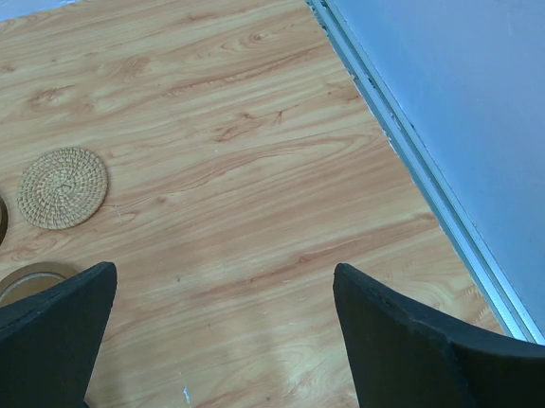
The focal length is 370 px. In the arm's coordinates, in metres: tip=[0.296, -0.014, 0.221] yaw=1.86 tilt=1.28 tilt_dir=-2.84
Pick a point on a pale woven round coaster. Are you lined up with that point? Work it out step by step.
Pale woven round coaster: at (63, 185)
Spot straight below the gripper: (236, 335)
Gap right in the image ≈ -0.186 m
Gap up in the image ≈ 0.153 m
Image right, in the arm's axes = (cos(yaw), sin(yaw)) = (cos(1.86), sin(1.86)) = (-0.285, 0.958)
Image up, in the arm's axes = (-sin(yaw), cos(yaw)) = (-0.958, -0.285)
Move = gap right × image right + gap up × image up = -0.186 × (-0.285, 0.958) + 0.153 × (-0.958, -0.285) = (-0.094, -0.222) m
New position = tip + move = (0.296, -0.014) + (-0.094, -0.222) = (0.202, -0.236) m
Distance to move = √((-0.094)² + (-0.222)²) = 0.241 m
Lined up (within 0.02 m)? 0.241 ≥ 0.02, so no
